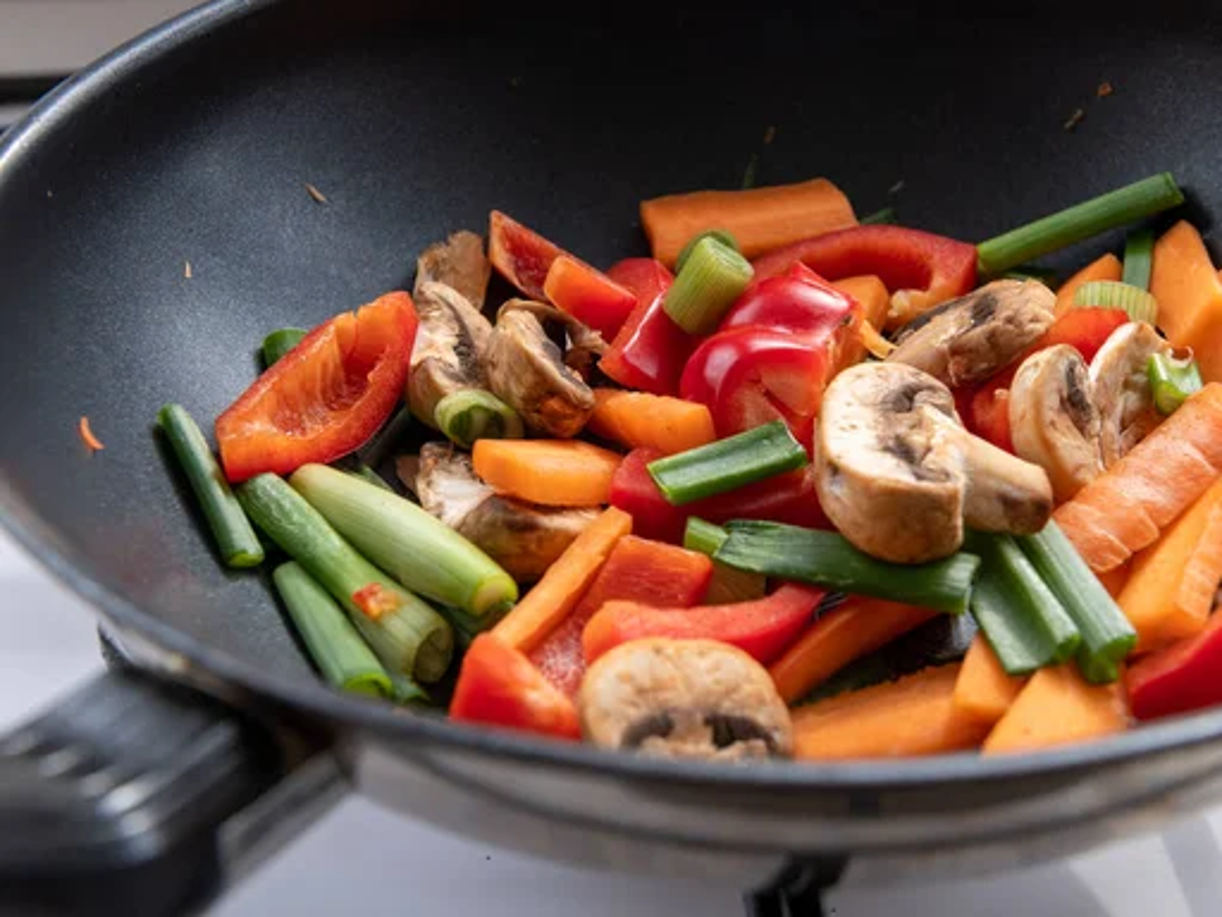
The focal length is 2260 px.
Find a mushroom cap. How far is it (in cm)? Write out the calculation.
Location: (683, 703)
Edges: (581, 688), (788, 715)
Span in the image = √((788 − 581)² + (715 − 688)²) = 209 px
Actual span ≈ 3.7 cm
Distance = focal length × actual span / span in the image = 2260 × 3.7 / 209 = 40.0 cm
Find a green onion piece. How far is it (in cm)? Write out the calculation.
Location: (846, 564)
Edges: (721, 543), (967, 591)
Span in the image = √((967 − 721)² + (591 − 543)²) = 251 px
Actual span ≈ 4.9 cm
Distance = focal length × actual span / span in the image = 2260 × 4.9 / 251 = 44.1 cm
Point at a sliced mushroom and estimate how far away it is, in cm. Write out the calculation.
Location: (915, 469)
Edges: (822, 416), (1034, 531)
Span in the image = √((1034 − 822)² + (531 − 416)²) = 241 px
Actual span ≈ 4.7 cm
Distance = focal length × actual span / span in the image = 2260 × 4.7 / 241 = 44.1 cm
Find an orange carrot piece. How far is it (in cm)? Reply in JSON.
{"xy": [1163, 476], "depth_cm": 46.3}
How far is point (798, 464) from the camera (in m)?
0.465
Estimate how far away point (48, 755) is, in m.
0.357
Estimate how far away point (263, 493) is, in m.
0.472
